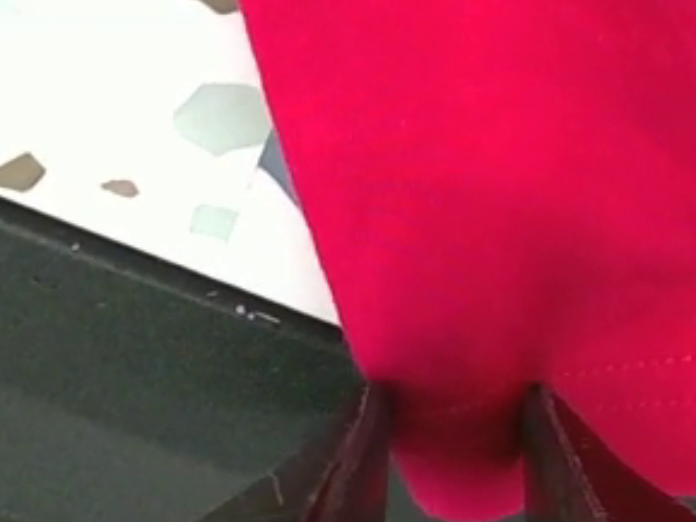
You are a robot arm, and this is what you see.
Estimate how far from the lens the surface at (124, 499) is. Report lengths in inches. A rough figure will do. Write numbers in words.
seven inches
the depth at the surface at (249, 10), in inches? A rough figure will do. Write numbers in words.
five inches
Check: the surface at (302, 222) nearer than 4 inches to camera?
no
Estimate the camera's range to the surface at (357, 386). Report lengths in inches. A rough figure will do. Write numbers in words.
six inches
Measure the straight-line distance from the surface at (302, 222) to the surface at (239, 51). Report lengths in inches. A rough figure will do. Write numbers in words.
one inch
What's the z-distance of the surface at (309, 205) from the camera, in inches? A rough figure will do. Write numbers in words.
five inches
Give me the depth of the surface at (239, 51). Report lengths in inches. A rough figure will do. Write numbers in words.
five inches
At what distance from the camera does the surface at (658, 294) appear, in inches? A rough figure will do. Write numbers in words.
five inches
